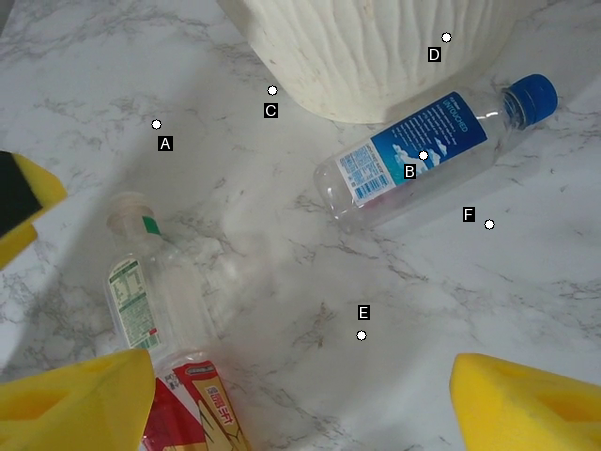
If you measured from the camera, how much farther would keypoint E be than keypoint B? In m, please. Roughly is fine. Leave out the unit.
0.04
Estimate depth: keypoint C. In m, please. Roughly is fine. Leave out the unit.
0.36
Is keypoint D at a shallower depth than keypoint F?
Yes.
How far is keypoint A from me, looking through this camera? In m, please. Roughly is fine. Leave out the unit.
0.40
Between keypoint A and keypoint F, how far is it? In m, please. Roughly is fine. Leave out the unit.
0.34
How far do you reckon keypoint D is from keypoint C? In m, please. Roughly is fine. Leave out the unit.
0.18
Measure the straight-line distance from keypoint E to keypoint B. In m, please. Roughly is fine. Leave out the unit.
0.13
